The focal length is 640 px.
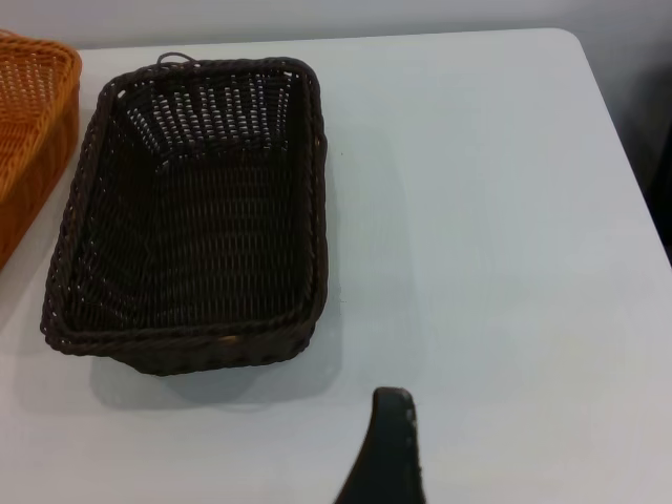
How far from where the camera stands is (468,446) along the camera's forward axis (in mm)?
479

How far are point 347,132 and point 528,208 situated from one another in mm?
207

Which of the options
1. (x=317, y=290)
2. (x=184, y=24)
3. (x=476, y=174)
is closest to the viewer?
(x=317, y=290)

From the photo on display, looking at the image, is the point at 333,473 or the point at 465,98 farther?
the point at 465,98

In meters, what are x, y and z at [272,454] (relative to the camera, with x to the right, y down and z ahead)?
(-0.044, 0.148, 0.483)

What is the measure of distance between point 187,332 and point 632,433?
1.097 feet

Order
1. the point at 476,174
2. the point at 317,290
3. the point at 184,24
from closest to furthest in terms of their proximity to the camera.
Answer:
the point at 317,290 → the point at 476,174 → the point at 184,24

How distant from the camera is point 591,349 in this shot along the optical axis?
520 mm

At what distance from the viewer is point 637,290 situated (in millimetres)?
551

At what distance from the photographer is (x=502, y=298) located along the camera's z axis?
1.807ft

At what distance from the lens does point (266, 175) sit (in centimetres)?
64.6

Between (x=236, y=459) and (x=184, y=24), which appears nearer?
(x=236, y=459)

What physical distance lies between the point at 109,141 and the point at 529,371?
415 mm

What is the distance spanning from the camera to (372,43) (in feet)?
2.57

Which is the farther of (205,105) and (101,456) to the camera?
(205,105)

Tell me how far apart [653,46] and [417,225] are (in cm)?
47.9

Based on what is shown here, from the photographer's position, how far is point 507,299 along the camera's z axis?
1.806 ft

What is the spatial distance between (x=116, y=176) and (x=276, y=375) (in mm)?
235

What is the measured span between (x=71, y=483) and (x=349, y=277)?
0.27 m

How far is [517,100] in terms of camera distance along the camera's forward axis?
700 mm

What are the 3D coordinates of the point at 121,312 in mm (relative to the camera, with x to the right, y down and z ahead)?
(-172, 45, 528)

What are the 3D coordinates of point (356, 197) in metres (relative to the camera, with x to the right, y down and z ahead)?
(0.026, -0.059, 0.630)

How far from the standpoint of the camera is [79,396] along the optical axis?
1.705 ft
